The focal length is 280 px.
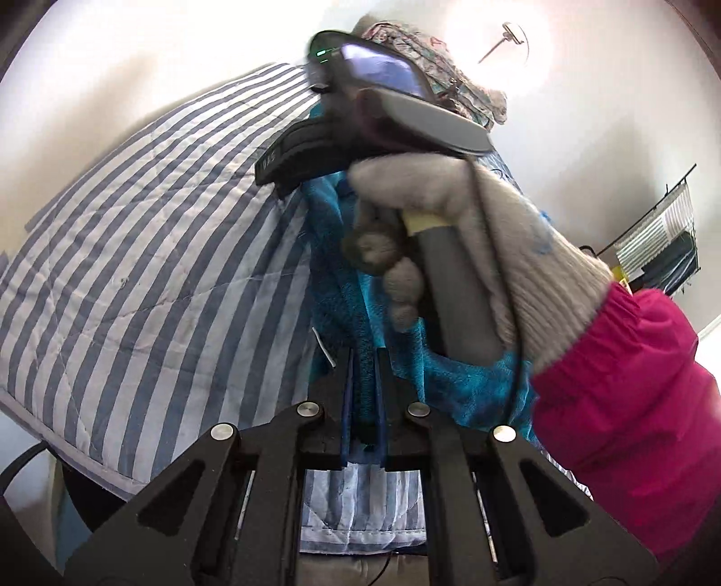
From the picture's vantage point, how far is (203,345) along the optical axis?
155 millimetres

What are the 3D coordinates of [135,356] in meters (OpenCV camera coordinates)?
(-0.138, 0.043, 0.125)

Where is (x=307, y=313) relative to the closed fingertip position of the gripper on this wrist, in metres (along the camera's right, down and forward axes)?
(-0.040, -0.015, 0.076)

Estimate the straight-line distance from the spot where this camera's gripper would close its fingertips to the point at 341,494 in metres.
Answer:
0.102

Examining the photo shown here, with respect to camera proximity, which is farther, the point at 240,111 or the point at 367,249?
the point at 240,111

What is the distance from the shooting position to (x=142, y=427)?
108 mm

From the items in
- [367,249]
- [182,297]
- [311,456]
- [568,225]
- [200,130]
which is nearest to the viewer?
[311,456]

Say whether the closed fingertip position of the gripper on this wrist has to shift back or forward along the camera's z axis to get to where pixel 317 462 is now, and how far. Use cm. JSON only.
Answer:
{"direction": "back", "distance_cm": 6.5}

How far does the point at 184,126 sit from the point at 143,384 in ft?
0.922

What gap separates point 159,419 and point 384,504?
0.517ft

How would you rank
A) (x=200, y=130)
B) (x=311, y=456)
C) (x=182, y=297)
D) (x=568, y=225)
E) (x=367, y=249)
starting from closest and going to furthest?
(x=311, y=456), (x=367, y=249), (x=182, y=297), (x=200, y=130), (x=568, y=225)

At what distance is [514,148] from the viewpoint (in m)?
1.574

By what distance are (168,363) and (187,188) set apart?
0.154 metres

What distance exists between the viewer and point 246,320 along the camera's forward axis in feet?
0.595

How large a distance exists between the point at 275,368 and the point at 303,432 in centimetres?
11.2

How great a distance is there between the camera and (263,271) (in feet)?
0.679

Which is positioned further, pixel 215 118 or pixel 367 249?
pixel 215 118

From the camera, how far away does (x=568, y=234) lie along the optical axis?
6.479 feet

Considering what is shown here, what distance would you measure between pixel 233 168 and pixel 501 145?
6.385ft

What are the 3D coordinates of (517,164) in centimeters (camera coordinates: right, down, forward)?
(115.4, -89.9, 165.8)

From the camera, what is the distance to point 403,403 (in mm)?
86

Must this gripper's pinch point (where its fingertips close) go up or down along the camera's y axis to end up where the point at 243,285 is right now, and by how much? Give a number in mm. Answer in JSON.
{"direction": "up", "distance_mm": 36}

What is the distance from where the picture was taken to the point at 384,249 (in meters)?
0.115

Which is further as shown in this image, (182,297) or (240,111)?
(240,111)

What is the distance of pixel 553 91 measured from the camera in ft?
3.779

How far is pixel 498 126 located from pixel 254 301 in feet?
6.443

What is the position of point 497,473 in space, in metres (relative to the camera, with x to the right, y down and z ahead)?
(0.035, 0.048, 0.053)
